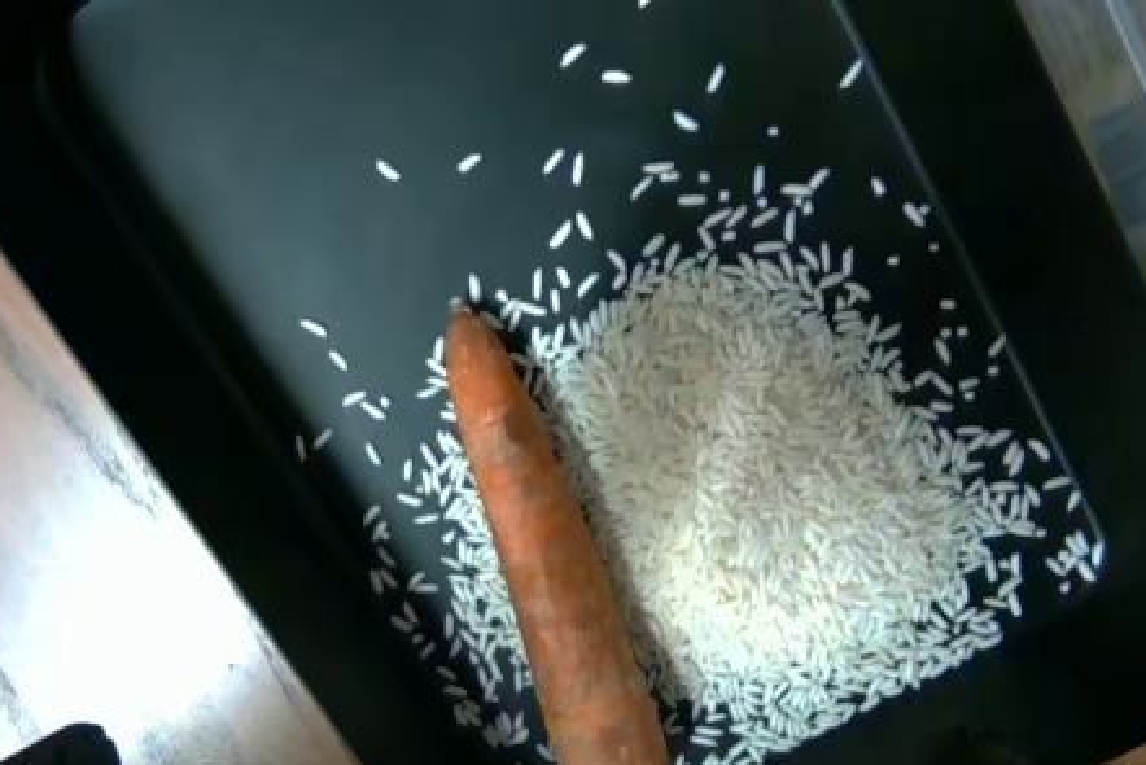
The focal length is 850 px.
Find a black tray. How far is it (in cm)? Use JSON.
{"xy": [79, 117], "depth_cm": 19.9}
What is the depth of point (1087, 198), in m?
0.16
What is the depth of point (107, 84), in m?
0.20
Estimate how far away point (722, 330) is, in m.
0.20
